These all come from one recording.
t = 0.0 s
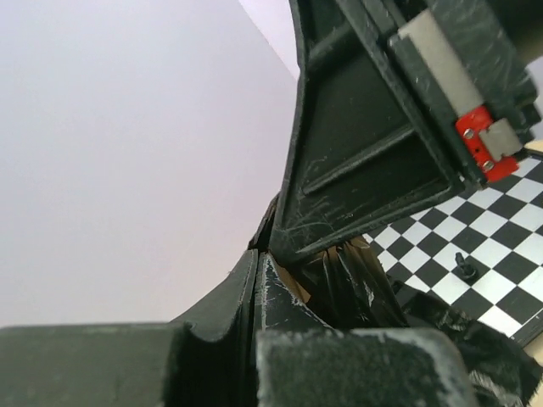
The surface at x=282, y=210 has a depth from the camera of 13.7 cm.
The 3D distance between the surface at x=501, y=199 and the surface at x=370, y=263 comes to 44.6 cm.
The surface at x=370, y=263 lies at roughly 14.0 cm from the camera.
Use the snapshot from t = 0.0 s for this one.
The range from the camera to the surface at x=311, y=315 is 8.2 cm.
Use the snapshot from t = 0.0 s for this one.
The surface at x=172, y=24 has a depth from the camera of 52.1 cm.
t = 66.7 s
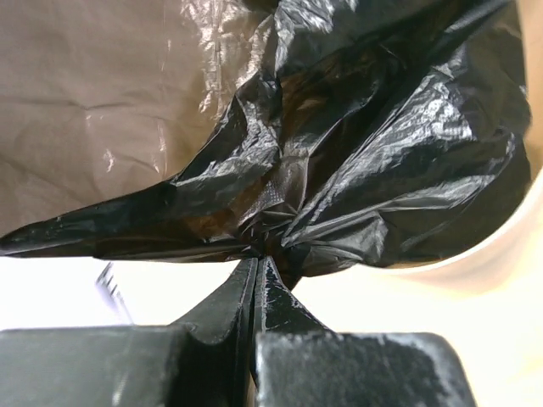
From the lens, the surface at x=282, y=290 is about 10.0 cm away.
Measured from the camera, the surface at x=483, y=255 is 32.3 cm away.
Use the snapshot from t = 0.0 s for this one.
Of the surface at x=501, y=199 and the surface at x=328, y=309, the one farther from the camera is the surface at x=501, y=199.
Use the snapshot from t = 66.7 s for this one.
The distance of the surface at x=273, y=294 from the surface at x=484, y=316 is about 29.9 cm.
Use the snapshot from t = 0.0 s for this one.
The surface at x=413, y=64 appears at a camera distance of 8.7 cm.
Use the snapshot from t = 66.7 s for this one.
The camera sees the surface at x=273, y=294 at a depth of 9.6 cm.
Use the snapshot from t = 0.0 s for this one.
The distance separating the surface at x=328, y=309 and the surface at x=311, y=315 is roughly 5.9 cm.
